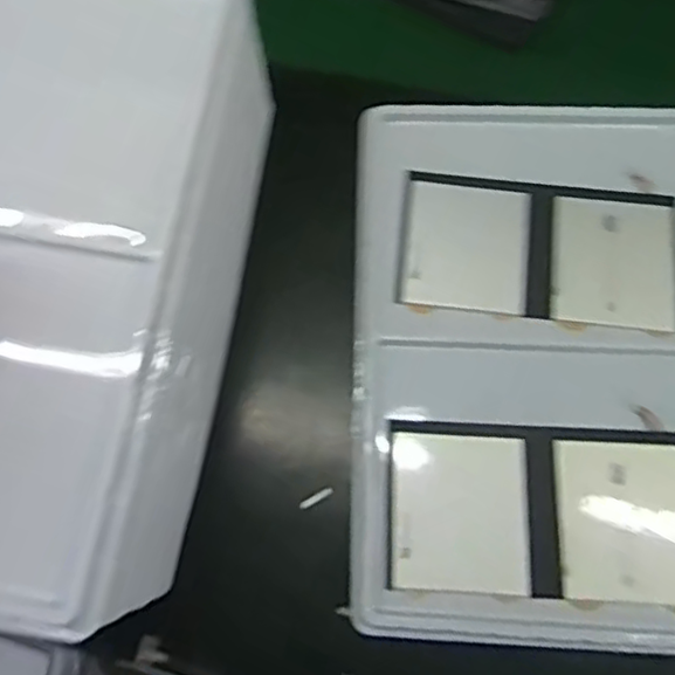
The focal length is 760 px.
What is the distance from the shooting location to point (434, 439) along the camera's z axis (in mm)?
474

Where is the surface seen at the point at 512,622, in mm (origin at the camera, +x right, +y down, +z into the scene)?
(95, 152, 452)

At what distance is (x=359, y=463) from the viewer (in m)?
0.472

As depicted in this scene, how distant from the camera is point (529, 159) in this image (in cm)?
50.5

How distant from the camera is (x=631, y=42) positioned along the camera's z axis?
0.938m

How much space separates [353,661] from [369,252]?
23.2 cm

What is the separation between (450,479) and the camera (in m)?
0.468

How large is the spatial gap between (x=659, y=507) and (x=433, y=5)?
1.197 ft

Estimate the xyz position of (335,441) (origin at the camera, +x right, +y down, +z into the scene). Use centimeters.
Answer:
(-0.2, 6.0, 48.0)

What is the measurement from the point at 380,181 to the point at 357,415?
0.152 meters

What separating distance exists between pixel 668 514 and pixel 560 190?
0.202 m

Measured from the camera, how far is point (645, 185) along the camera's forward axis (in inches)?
19.63

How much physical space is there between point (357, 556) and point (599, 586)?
13.3 centimetres

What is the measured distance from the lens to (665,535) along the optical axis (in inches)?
18.10

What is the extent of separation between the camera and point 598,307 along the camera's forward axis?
19.21 inches

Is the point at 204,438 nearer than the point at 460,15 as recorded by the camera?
Yes

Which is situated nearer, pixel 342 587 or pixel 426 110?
pixel 342 587

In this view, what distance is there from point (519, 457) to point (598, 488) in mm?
46

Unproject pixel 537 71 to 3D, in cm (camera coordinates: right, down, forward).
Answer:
(27.6, -36.6, 101.9)

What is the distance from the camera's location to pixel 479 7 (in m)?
0.528

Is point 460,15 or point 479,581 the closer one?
point 479,581
